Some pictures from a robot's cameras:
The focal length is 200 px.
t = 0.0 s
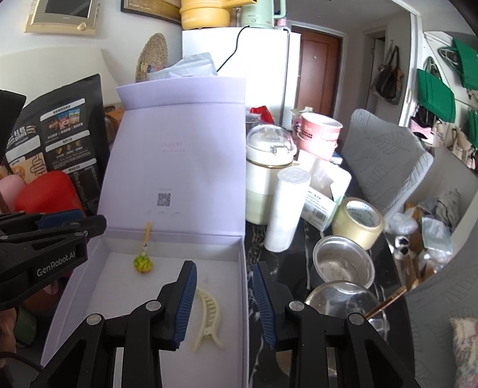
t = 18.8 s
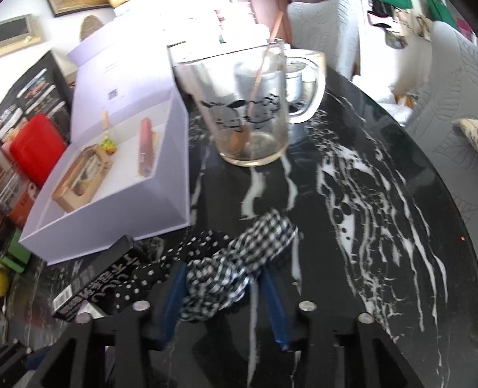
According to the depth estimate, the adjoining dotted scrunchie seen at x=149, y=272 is 4.5 in from the camera.
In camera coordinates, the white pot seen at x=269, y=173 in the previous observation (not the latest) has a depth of 11.6 in.
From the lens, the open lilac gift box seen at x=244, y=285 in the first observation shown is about 8.2 in away.
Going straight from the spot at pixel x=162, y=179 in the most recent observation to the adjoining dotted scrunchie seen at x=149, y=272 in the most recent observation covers 2.5 in.
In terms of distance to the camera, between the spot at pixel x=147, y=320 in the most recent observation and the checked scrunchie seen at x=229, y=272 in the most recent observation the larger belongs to the checked scrunchie seen at x=229, y=272 in the most recent observation.
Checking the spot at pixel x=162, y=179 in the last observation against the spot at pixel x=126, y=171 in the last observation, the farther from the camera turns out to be the spot at pixel x=126, y=171 in the last observation.
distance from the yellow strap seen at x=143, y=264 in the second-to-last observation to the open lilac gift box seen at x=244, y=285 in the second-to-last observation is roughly 5.6 in
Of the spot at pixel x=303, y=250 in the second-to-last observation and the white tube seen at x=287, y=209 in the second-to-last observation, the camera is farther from the spot at pixel x=303, y=250 in the second-to-last observation.
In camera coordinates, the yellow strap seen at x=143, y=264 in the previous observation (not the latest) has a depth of 9.6 in.
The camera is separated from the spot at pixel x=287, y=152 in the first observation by 11.0 in.
